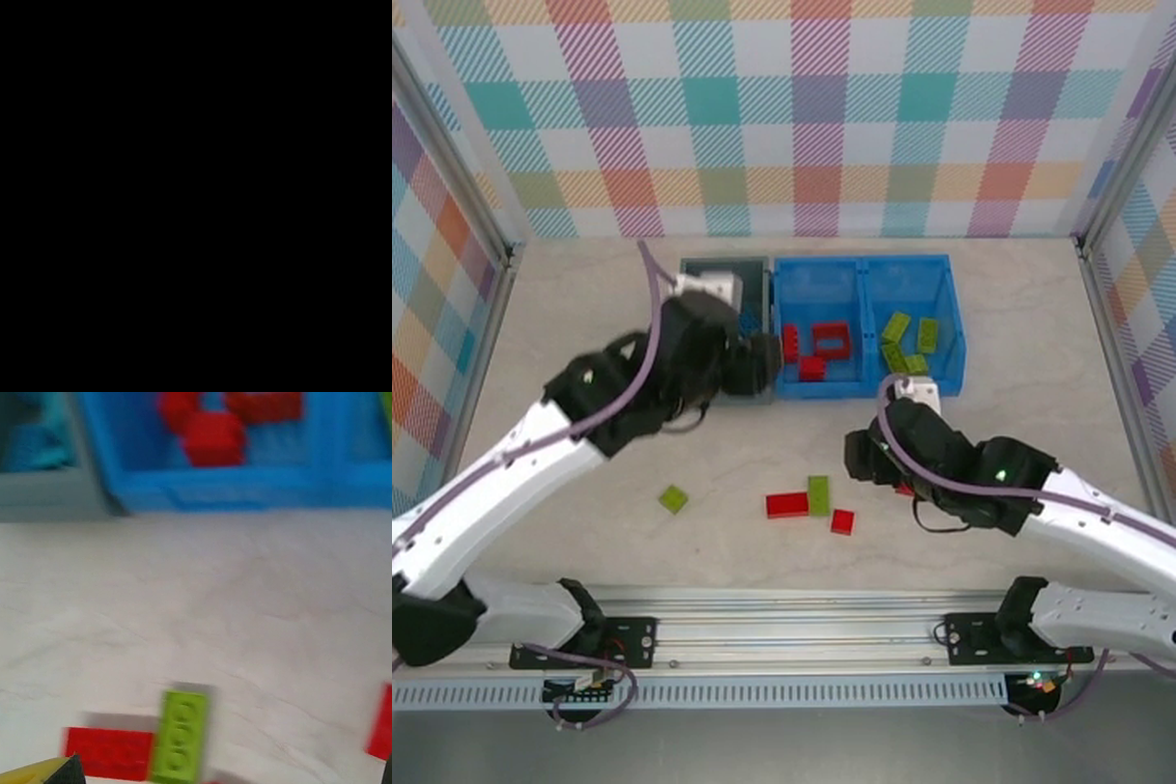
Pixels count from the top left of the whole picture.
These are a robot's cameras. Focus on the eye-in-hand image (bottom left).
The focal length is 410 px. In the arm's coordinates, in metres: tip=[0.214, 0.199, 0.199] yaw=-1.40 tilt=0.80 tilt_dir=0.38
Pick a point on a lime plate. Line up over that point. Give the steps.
Lime plate: at (180, 736)
Spot straight below the gripper: (296, 765)
Offset right in the picture ≈ -0.076 m
Offset up in the picture ≈ 0.019 m
Picture right, in the arm's axes = (cos(yaw), sin(yaw)) = (cos(-1.40), sin(-1.40)) = (0.170, -0.985)
Picture up, in the arm's axes = (-sin(yaw), cos(yaw)) = (0.985, 0.170)
Move = offset right × picture right + offset up × picture up = -0.076 × (0.170, -0.985) + 0.019 × (0.985, 0.170) = (0.006, 0.078) m
New position = tip + move = (0.214, 0.199) + (0.006, 0.078) = (0.220, 0.277) m
Length of the move = √(0.006² + 0.078²) = 0.078 m
Lined up before the move (within 0.02 m)? 0.078 ≥ 0.02, so no
